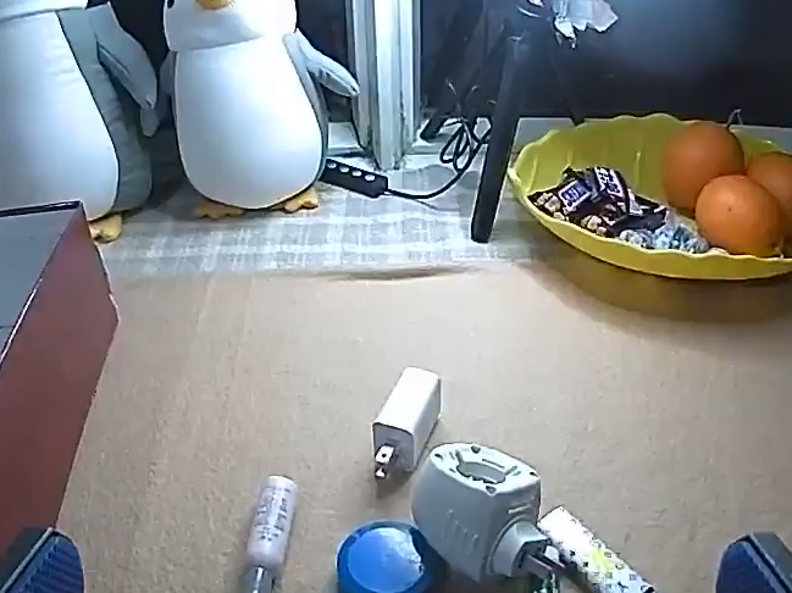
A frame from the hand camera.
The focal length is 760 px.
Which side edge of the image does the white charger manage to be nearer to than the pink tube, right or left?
right

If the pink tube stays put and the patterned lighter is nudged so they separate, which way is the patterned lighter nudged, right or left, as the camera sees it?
right

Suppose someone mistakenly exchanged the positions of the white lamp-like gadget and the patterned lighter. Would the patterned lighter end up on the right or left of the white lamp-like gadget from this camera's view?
left

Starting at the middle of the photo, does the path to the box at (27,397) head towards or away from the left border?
towards

